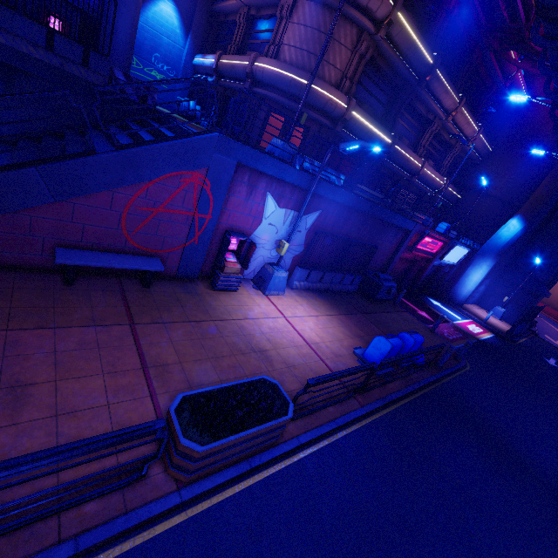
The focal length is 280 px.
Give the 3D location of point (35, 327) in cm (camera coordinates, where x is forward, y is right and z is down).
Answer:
(556, -486, 96)

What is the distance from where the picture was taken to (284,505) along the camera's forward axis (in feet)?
15.6

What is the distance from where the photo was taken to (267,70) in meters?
14.8

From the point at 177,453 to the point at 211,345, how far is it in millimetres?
3238

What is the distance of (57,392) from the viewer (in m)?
4.66

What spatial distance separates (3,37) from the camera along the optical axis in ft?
28.6

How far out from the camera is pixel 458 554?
524 centimetres

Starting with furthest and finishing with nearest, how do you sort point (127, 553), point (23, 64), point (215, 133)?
point (23, 64) → point (215, 133) → point (127, 553)

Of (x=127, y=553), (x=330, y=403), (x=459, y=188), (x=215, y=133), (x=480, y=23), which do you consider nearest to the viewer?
(x=127, y=553)

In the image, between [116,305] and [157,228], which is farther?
[157,228]

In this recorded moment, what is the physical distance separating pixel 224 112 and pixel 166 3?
8446 millimetres

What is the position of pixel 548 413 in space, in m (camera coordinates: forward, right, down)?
(12.56, 12.15, 6.07)

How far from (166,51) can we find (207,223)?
20523mm

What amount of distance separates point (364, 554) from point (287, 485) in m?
1.57

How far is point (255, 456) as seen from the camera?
16.7ft

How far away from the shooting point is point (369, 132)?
17.3 metres

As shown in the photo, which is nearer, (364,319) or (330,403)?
(330,403)

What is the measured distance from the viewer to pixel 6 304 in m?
5.74

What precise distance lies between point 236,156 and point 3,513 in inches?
322

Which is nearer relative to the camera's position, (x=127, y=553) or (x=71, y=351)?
(x=127, y=553)

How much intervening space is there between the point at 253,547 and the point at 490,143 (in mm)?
34231

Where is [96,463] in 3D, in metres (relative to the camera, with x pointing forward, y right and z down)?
(4.04, -2.64, 2.67)

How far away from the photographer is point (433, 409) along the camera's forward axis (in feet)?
29.9
